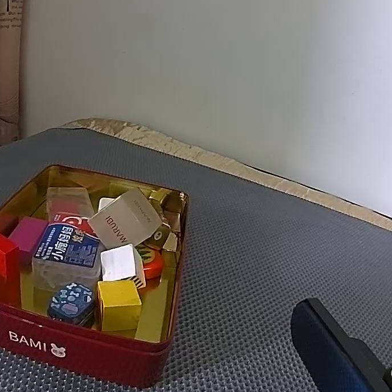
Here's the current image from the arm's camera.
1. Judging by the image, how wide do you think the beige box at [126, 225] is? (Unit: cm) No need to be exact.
Approximately 6 centimetres
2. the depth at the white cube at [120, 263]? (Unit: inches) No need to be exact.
Approximately 12 inches
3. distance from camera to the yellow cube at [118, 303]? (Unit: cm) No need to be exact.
Approximately 27 centimetres
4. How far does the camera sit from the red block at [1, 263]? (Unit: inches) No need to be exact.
Approximately 10 inches
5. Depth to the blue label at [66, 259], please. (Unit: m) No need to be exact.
Approximately 0.30 metres
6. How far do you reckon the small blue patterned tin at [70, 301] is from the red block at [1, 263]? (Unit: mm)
Approximately 65 millimetres
